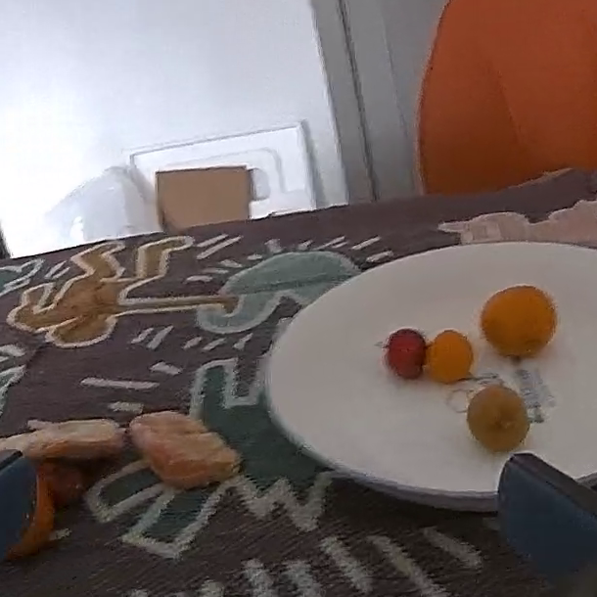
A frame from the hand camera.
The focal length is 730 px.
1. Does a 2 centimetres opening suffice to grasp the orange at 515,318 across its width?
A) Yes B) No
B) No
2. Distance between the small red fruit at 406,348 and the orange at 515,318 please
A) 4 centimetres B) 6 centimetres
B) 6 centimetres
